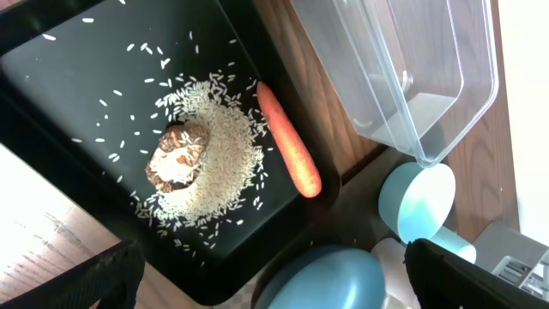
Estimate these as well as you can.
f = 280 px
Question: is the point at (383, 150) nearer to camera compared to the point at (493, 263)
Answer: Yes.

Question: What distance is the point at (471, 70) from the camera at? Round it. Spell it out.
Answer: Thirty centimetres.

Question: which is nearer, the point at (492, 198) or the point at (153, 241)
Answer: The point at (153, 241).

